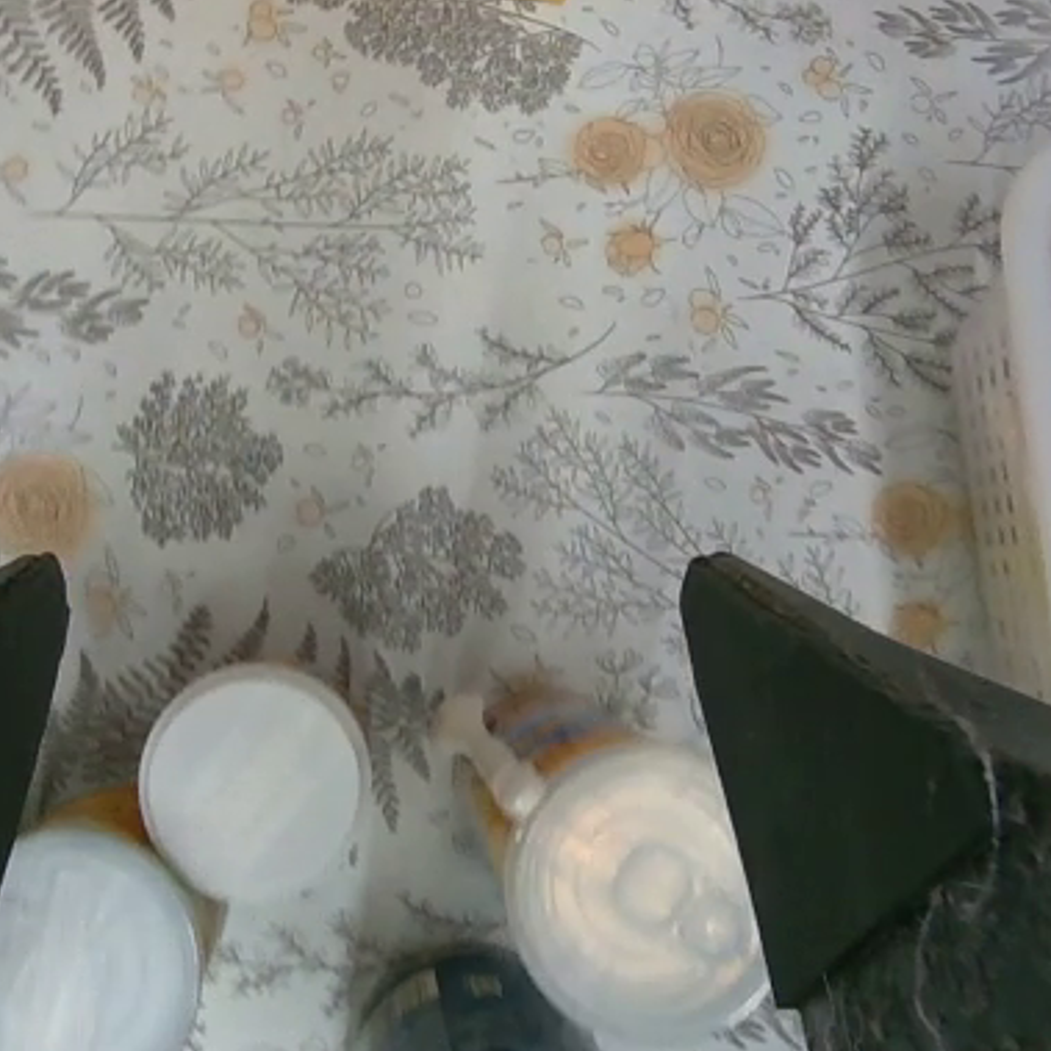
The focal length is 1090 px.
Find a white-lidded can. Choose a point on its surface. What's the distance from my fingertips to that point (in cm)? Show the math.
Where the fingertips would meet: at (376, 581), depth ≈ 14.9 cm
White-lidded can: at (256, 766), depth ≈ 30.7 cm
Forward = object depth - fingertip depth = 30.7 - 14.9 = 15.8 cm
Right of the fingertips ≈ -3.5 cm
Down from the fingertips ≈ 7.3 cm
Straight-line distance = sqrt(forward^2 + right^2 + down^2) = sqrt(15.8^2 + (-3.5)^2 + 7.3^2) = 17.8 cm
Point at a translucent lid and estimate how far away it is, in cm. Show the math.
Location: (628, 888)
Edges: (595, 756), (659, 1039)
Span in pixels = sqrt((659 - 595)^2 + (1039 - 756)^2) = 290 px
Real span ≈ 6.2 cm
Distance from the camera = focal length * real span / span in pixels = 1090 * 6.2 / 290 = 23.3 cm
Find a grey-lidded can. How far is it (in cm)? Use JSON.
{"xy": [456, 1027], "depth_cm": 30.2}
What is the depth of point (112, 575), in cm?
38.7
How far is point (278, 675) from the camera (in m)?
0.315
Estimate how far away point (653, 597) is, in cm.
39.2
